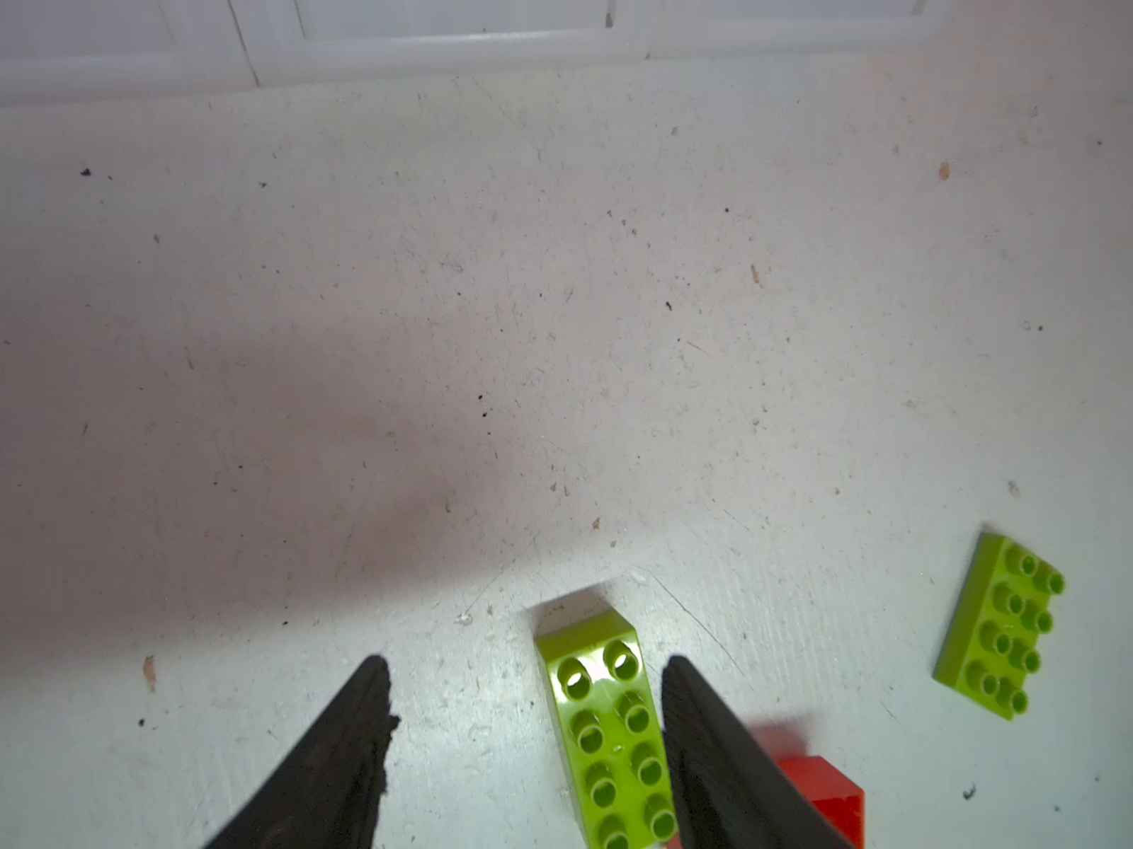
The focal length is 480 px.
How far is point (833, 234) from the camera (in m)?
0.200
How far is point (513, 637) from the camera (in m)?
0.165
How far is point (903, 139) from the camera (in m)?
0.210
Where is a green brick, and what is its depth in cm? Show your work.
Location: (991, 656)
Edge pixels: (977, 702), (1028, 550)
Apparent size = sqrt((1028 - 977)^2 + (702 - 550)^2) = 160 px
Real size: about 6.2 cm
Depth = focal length * real size / apparent size = 480 * 6.2 / 160 = 18.6 cm
